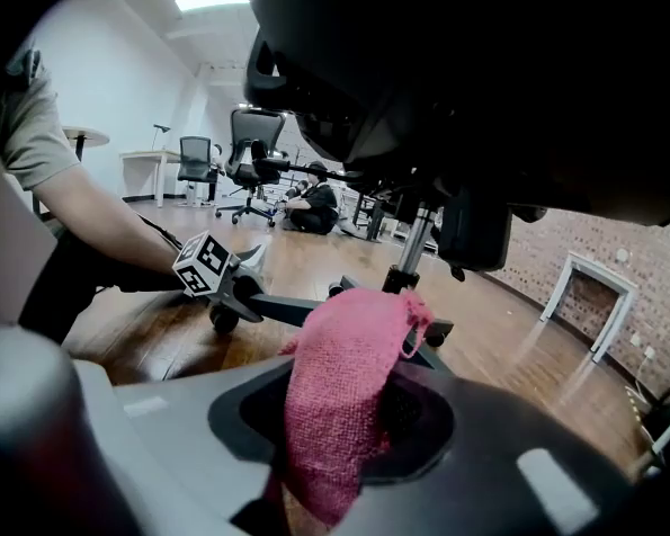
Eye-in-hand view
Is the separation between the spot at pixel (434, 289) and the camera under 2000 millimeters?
yes
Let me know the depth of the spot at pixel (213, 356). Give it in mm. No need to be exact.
Somewhere near 289 millimeters.
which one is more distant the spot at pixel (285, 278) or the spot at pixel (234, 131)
The more distant is the spot at pixel (234, 131).
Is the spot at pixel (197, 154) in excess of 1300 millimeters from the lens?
yes
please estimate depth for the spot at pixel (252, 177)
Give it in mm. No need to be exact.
Roughly 1409 millimeters.
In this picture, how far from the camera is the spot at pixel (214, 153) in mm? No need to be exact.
About 1936 millimeters.
